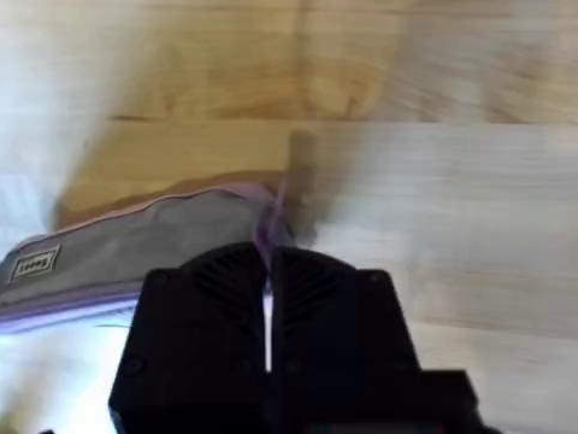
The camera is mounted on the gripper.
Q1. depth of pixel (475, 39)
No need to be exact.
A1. 0.23 m.

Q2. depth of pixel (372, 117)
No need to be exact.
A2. 0.26 m.

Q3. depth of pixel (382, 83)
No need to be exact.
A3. 0.25 m.

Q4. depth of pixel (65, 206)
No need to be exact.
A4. 0.33 m.

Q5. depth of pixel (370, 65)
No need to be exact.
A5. 0.25 m.

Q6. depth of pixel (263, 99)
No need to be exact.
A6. 0.27 m.

